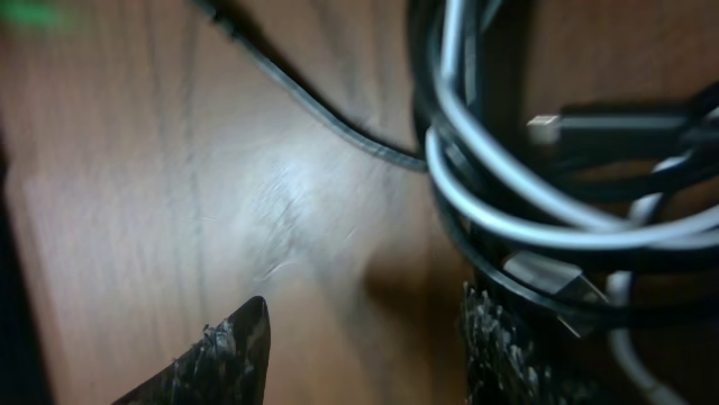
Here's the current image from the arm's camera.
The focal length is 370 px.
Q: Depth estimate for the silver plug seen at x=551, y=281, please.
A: 9.2 cm.
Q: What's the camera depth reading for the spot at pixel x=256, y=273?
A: 13.4 cm.
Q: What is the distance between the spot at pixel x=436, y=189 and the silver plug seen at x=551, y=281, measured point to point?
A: 3.8 cm.
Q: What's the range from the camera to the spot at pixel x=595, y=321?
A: 8.8 cm.
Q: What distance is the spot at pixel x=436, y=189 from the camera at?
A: 10.4 cm.
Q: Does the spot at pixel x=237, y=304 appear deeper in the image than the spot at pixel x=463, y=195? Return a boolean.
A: True
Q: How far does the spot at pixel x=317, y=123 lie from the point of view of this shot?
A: 11.8 cm.
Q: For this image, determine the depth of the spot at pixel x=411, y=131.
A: 10.7 cm.
